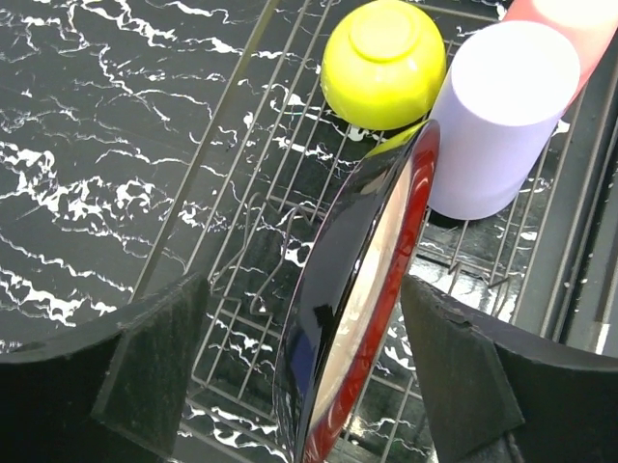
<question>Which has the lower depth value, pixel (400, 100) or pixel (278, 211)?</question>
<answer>pixel (400, 100)</answer>
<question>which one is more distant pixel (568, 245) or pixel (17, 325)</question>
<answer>pixel (17, 325)</answer>
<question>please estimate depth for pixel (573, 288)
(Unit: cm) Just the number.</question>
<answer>30.0</answer>
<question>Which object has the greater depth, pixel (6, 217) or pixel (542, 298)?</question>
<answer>pixel (6, 217)</answer>
